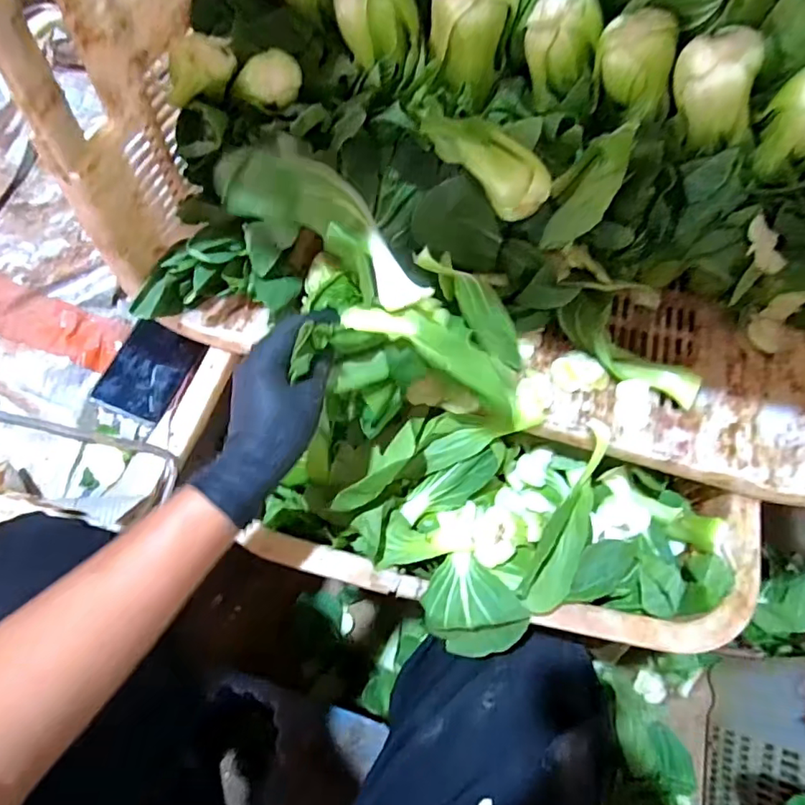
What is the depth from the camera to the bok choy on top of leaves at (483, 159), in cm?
41.4
